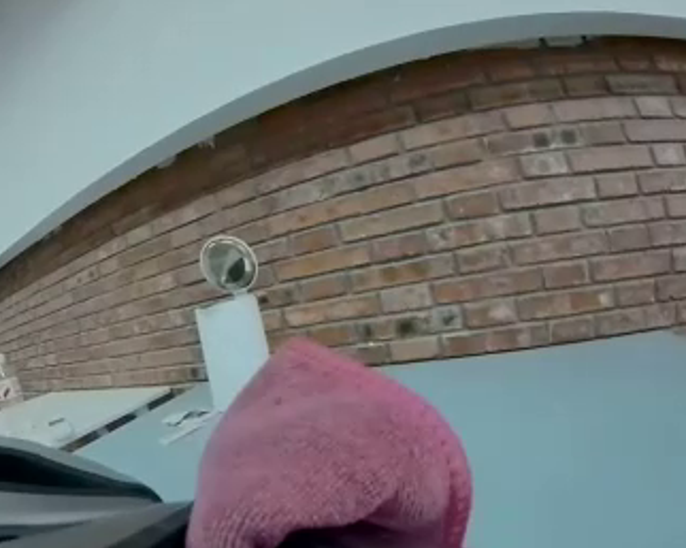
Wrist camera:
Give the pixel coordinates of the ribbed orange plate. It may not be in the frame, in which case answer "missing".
missing

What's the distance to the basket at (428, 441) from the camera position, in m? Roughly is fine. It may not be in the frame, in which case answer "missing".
missing

i need the depth for the cloth at (324, 438)
Answer in m. Roughly is fine. It may not be in the frame, in which case answer "missing".
0.08

